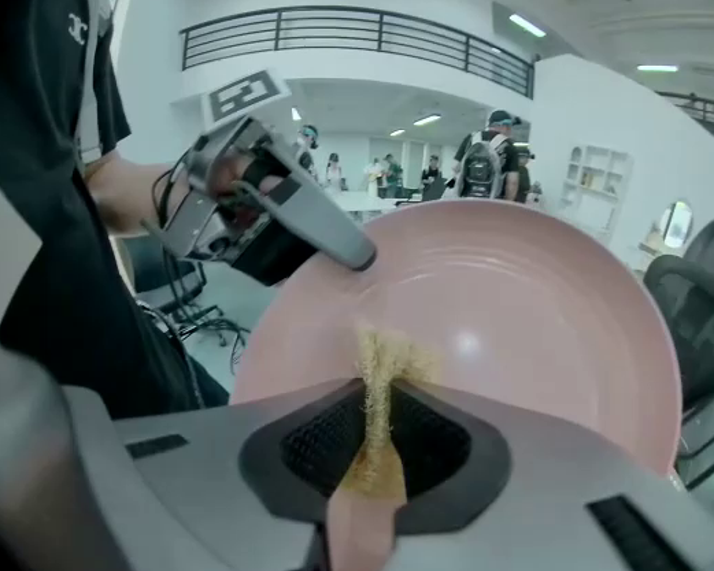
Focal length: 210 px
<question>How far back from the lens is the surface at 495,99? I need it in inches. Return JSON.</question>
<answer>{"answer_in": 87.4}</answer>
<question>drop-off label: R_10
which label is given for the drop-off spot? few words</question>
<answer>R_10</answer>
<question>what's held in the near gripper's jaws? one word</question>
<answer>Brush</answer>
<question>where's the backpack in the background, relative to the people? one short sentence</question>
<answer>The backpack is on the back of a person wearing a cap.</answer>
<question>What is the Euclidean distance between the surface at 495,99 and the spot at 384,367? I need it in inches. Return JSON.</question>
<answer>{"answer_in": 173.9}</answer>
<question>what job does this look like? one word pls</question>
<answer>Cleaning</answer>
